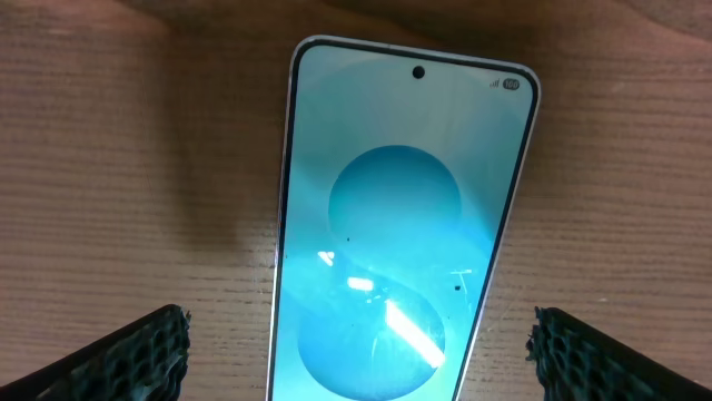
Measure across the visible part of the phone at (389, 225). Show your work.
Actual span ≈ 6.9 cm
Endpoints: (281, 216), (501, 236)
Span in the image = √((501 − 281)² + (236 − 216)²) = 221 px
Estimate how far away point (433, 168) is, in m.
0.105
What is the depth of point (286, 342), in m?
0.125
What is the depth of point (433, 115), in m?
0.101
